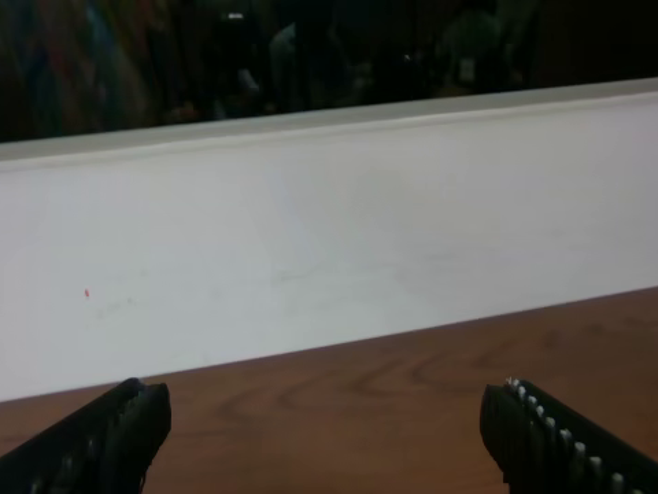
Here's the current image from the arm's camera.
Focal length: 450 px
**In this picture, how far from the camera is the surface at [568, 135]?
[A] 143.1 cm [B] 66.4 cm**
[B]

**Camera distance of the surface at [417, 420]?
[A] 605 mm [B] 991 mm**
[A]

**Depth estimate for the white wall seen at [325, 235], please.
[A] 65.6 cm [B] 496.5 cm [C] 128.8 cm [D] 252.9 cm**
[A]

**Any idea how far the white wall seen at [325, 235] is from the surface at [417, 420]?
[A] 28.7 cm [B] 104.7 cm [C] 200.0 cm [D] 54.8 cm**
[A]

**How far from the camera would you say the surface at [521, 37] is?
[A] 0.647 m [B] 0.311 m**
[A]

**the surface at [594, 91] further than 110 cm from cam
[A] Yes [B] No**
[B]

